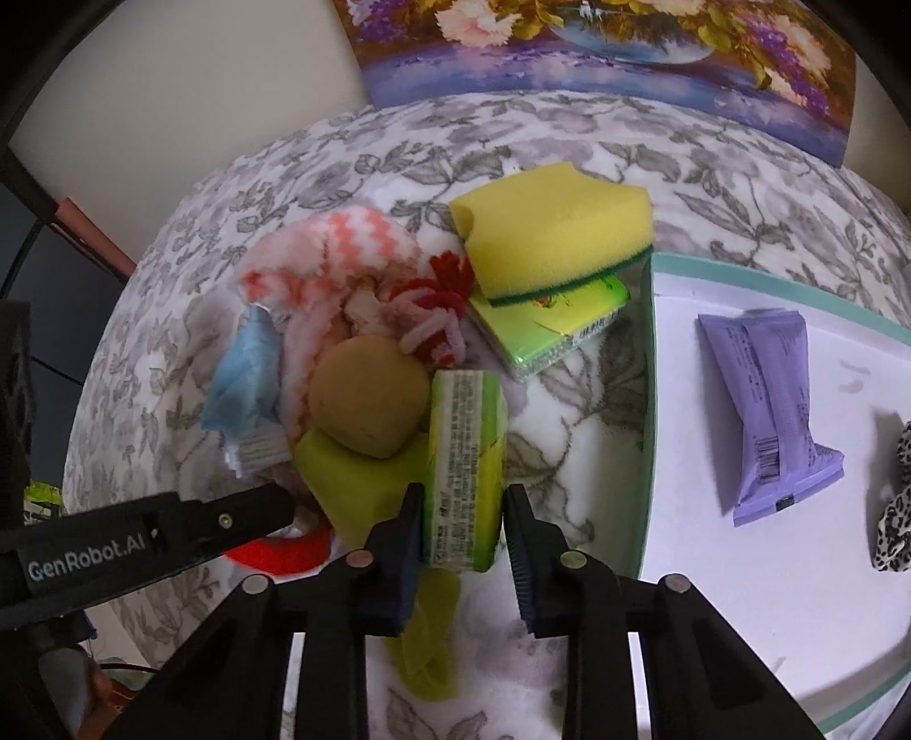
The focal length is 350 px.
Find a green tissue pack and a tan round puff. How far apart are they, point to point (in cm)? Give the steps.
Green tissue pack: at (464, 455), depth ≈ 10.7 cm
Tan round puff: at (367, 398), depth ≈ 13.6 cm
Gap in the image plane ≈ 4.2 cm
Depth gap = 13.6 − 10.7 = 2.9 cm
Straight-line distance = √(gap in the image plane² + depth gap²) = √(4.2² + 2.9²) = 5.1 cm
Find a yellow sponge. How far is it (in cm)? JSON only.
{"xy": [552, 227], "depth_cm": 11.1}
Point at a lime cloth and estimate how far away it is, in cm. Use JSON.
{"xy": [353, 484], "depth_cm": 13.4}
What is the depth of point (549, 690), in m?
0.110
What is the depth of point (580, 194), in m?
0.119
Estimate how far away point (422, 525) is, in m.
0.104
